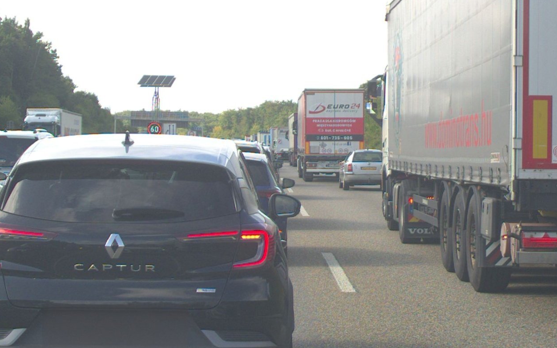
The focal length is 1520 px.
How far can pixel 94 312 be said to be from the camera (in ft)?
23.9

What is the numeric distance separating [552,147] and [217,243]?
19.2 ft

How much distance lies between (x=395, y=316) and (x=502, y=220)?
164 cm

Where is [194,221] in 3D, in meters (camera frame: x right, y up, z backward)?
(-0.40, -0.23, -7.29)

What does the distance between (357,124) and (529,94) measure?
5178 cm

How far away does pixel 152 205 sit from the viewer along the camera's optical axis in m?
7.56

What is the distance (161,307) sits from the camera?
7.29m

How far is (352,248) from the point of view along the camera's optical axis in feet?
74.0

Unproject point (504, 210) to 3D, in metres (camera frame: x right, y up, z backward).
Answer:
(2.16, -0.35, -14.55)

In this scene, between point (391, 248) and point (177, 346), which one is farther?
point (391, 248)

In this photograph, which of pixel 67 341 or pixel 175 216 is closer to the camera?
pixel 67 341

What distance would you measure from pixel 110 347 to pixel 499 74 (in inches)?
257

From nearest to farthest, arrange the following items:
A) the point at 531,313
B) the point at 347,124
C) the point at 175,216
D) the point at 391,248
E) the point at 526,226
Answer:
the point at 175,216 < the point at 531,313 < the point at 526,226 < the point at 391,248 < the point at 347,124

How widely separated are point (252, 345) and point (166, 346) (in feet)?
1.36

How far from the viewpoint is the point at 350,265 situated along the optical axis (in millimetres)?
19413

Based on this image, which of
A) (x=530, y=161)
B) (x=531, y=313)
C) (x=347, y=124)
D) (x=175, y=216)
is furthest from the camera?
(x=347, y=124)

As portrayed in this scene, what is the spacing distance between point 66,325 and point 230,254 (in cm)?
87

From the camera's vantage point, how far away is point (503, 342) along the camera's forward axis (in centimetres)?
1208

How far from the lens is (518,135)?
41.9 feet

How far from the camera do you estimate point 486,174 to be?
1514 cm

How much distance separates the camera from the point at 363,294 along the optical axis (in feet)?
50.9

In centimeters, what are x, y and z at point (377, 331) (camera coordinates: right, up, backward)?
(81, -127, -1243)

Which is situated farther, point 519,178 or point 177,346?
point 519,178
